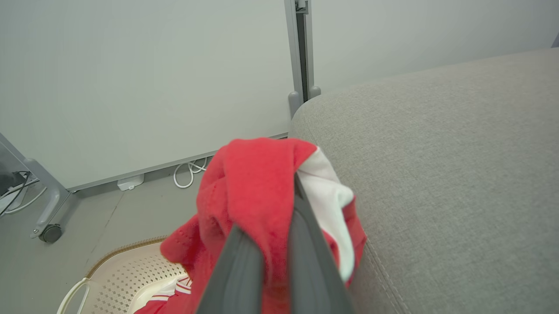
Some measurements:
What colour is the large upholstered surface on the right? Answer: The upholstered surface is grey.
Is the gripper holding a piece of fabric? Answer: Yes, the gripper is holding a piece of fabric.
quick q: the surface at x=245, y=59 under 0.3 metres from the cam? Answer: No
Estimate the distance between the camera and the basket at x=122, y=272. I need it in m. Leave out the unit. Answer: 0.479
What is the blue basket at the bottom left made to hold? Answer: The basket is cream, not blue.
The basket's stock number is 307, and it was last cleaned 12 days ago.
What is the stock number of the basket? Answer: 307
